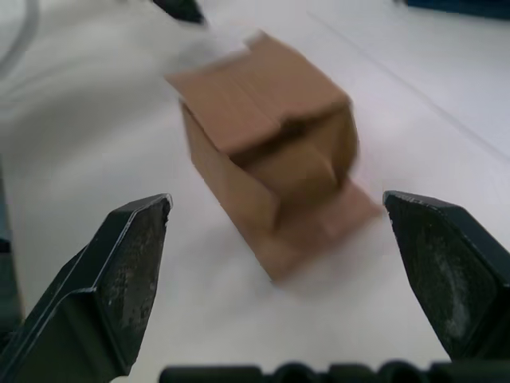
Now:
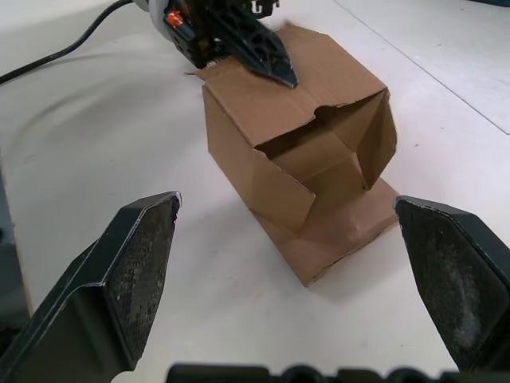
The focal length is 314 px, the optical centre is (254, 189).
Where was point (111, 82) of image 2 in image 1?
[105, 98]
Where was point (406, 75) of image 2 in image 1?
[384, 83]
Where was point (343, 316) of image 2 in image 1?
[308, 310]
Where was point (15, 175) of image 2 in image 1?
[14, 185]
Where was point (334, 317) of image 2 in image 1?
[299, 312]
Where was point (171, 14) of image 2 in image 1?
moved
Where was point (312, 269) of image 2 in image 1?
[281, 267]
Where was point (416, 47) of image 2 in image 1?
[395, 56]
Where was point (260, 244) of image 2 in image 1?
[233, 244]
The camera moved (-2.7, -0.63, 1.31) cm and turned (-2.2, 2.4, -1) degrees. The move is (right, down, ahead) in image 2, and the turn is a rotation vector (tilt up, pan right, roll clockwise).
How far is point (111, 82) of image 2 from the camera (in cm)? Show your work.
Match in image 1: (105, 98)
Lens distortion: small
Corrected for the turn = (105, 98) rotated by (2.2, -2.4, 1) degrees = (88, 80)
Shift in x = 88 - 111 = -23 px
Pixels from centre = 88 - 254 = -166 px
Depth = (focal length × move right - pixels from centre × move ahead) / shift = (314 × (-2.7) - (-166) × 1.31) / (-23) = (-847.8 - (-217.46)) / (-23) = -630.34 / (-23) = 27.4 cm
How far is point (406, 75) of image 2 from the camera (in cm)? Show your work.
Match in image 1: (384, 83)
Lens distortion: small
Corrected for the turn = (384, 83) rotated by (2.2, -2.4, 1) degrees = (372, 73)
Shift in x = 372 - 406 = -34 px
Pixels from centre = 372 - 254 = 118 px
Depth = (focal length × move right - pixels from centre × move ahead) / shift = (314 × (-2.7) - 118 × 1.31) / (-34) = (-847.8 - 154.58) / (-34) = -1002.38 / (-34) = 29.5 cm
